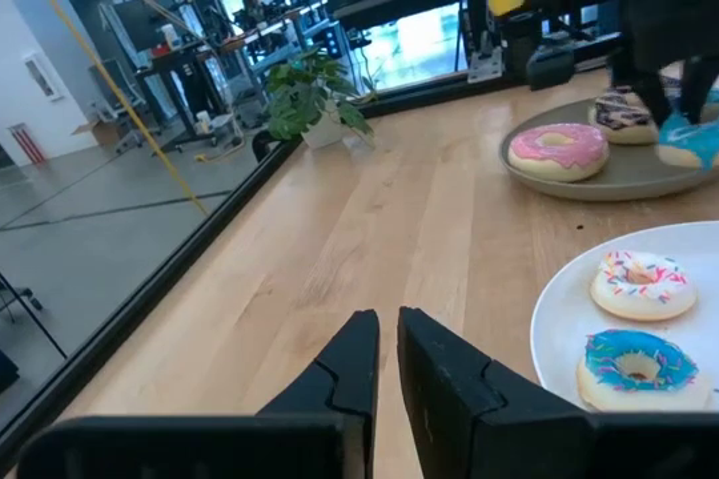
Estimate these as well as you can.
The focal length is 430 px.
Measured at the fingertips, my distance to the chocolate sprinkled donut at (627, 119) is 397 mm.
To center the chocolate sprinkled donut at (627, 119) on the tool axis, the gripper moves 248 mm to the right and 30 mm up.
